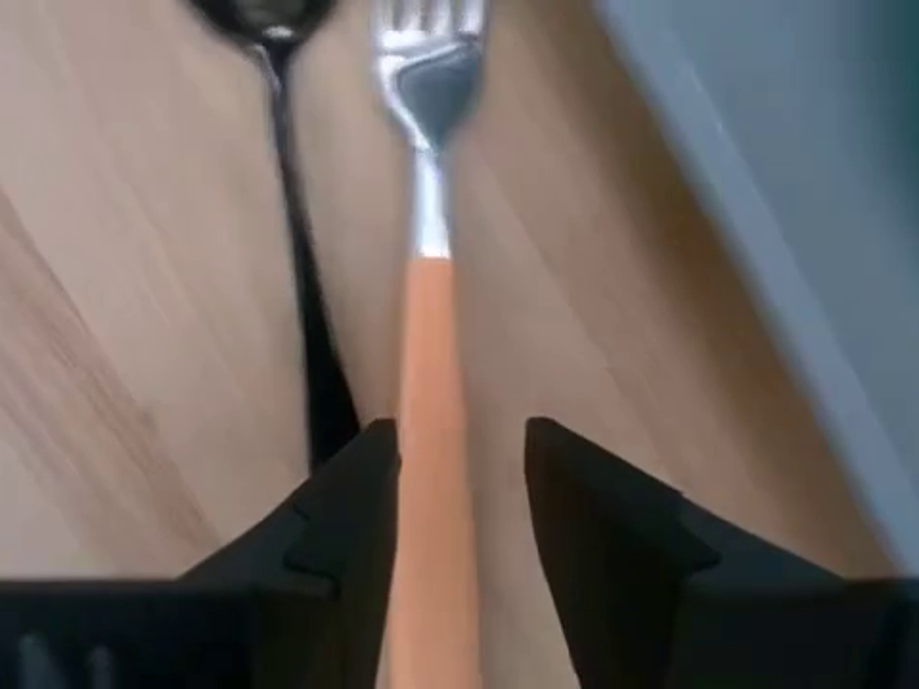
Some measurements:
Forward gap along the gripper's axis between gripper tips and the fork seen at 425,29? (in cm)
In the gripper's forward direction, the gap from the tips to the fork seen at 425,29 measures 4.8 centimeters.
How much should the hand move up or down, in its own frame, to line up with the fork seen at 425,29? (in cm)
The up/down offset of the fork seen at 425,29 from the tool axis, in the gripper frame, is 7.1 centimeters up.
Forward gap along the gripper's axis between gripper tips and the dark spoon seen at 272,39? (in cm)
In the gripper's forward direction, the gap from the tips to the dark spoon seen at 272,39 measures 4.7 centimeters.
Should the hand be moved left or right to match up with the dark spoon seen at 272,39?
Relative to the gripper, the dark spoon seen at 272,39 is on the left.
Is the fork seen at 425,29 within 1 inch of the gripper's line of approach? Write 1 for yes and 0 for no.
0
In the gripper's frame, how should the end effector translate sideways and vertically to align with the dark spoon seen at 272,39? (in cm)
To center the dark spoon seen at 272,39 on the tool axis, the gripper moves 3.9 centimeters left and 6.9 centimeters up.
